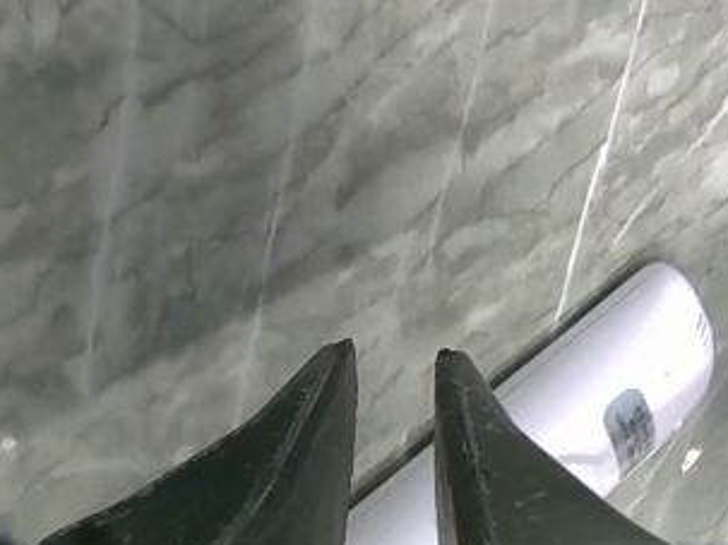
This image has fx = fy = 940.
- Looking at this photo, what's the depth of the spot at pixel [616, 409]? I need it in centimeters. Round it. Answer in JSON.
- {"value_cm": 21}
- In this picture, how far from the camera is the spot at pixel [431, 130]? I need it in centimeters. Round it. Answer in JSON.
- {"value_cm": 17}
- Looking at this photo, would you say the spot at pixel [289, 519] is nearer to the camera than the spot at pixel [114, 121]? Answer in JSON.
- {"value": true}
- Which of the two, the spot at pixel [142, 210] or the spot at pixel [440, 337], is further from the camera? Answer in JSON.
- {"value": "spot at pixel [440, 337]"}
- How far from the camera would you say the spot at pixel [171, 30] is? I need it in centimeters. Round it. Answer in JSON.
- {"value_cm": 14}
